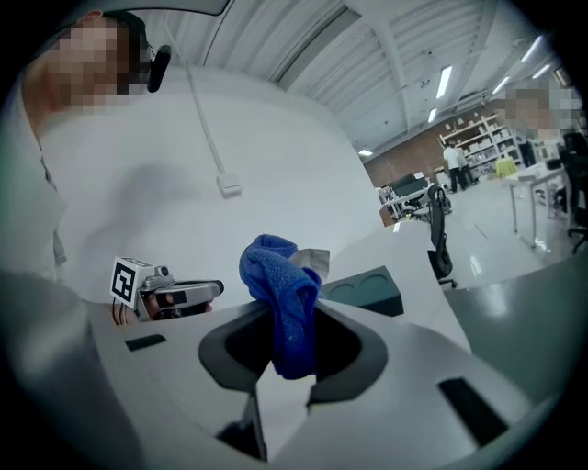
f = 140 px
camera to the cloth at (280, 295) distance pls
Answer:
I'd estimate 81 mm.
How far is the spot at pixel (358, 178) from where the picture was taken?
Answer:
The depth is 1515 mm.
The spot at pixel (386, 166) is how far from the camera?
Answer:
4412 mm.
